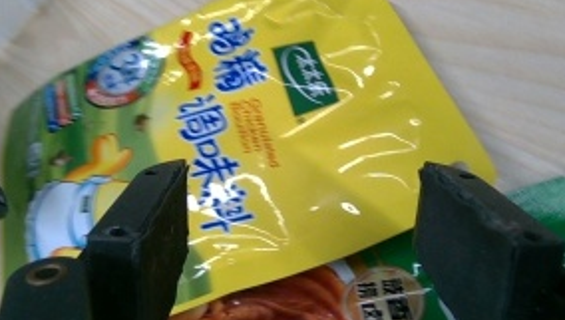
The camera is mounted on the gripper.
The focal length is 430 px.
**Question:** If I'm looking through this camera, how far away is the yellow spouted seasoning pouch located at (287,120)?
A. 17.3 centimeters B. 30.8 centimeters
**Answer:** A.

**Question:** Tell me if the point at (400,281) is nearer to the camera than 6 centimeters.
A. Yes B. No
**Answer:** B.

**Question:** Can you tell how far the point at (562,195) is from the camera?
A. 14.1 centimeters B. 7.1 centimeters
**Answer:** A.

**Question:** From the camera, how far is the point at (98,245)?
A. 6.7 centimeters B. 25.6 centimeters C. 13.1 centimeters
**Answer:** A.

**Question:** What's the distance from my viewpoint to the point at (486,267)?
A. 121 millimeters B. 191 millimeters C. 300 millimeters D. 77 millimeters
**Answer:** D.

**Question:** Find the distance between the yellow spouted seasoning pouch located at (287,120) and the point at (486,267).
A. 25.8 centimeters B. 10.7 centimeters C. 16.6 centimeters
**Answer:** B.

